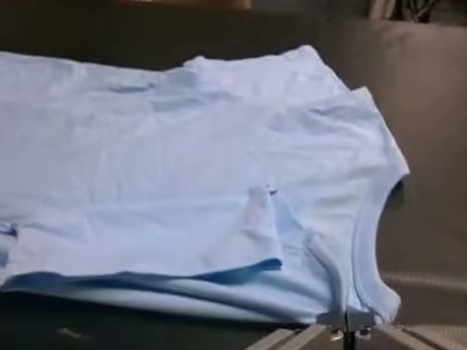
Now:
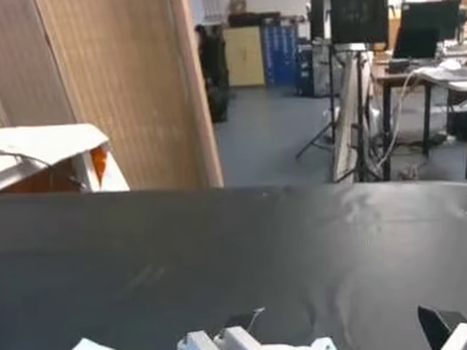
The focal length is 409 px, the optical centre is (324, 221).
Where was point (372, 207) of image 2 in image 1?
[411, 46]
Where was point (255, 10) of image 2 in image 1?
out of view
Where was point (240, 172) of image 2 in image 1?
[265, 8]
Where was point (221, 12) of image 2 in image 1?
out of view
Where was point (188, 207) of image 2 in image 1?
[229, 25]
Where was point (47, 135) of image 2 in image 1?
out of view
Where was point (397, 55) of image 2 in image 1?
out of view
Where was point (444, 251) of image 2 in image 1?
out of view
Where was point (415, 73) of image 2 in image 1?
out of view
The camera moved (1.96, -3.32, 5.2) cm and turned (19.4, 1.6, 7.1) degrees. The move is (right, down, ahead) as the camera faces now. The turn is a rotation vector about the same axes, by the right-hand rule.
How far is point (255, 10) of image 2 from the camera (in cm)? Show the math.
Match in image 1: out of view, so can't triangulate
Depth by eye: about 566.1 cm
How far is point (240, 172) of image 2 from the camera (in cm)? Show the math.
Match in image 1: (265, 8)
Lens distortion: small
Without the rotation = (265, 8) rotated by (-19.4, -1.6, -7.1) degrees = (245, 170)
Disparity in x = 245 - 240 = 5 px, too small to triangulate
Depth by eye: about 318.0 cm
